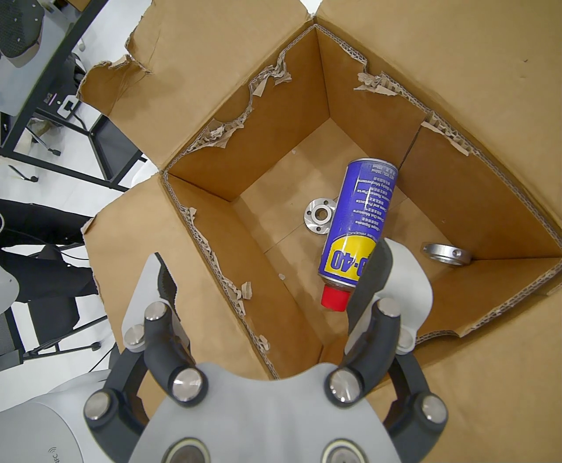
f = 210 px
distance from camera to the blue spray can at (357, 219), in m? Roughly 0.259 m.
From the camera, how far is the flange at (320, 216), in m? It's roughly 0.337 m from the lens.
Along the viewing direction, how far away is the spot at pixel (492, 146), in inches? Roughly 5.3 in from the viewpoint.
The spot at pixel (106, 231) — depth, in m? Around 0.240 m.
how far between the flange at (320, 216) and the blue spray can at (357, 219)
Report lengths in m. I'd say 0.084 m.
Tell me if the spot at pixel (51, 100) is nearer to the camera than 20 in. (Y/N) N
